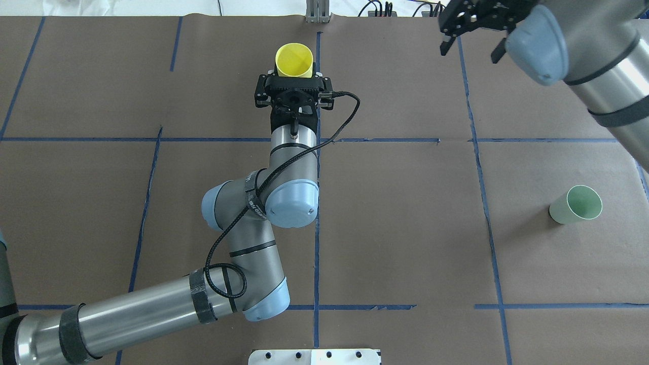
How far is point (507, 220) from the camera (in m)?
0.83
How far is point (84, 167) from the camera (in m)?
0.86
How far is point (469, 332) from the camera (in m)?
0.74
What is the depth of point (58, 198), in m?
0.83
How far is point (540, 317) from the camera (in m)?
0.76
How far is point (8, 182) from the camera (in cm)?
85.3
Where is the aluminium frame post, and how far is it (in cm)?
(318, 11), 99.3 cm
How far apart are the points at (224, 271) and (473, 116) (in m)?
0.73
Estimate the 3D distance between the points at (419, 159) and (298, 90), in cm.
46.4
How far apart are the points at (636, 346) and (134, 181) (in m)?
1.16
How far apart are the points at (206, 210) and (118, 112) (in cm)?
55.2
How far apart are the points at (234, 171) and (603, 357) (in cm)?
89.4
